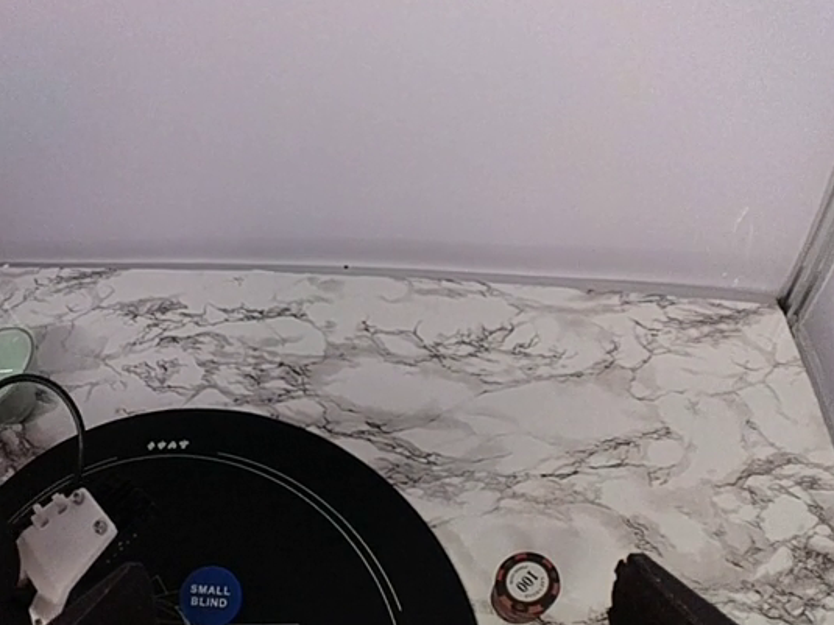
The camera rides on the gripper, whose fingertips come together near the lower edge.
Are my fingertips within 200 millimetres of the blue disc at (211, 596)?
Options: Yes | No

No

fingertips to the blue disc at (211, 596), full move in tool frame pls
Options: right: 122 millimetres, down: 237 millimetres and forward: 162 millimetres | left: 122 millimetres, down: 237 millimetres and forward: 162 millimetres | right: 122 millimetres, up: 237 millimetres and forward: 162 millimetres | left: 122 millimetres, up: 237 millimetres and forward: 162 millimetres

left: 122 millimetres, down: 237 millimetres and forward: 162 millimetres

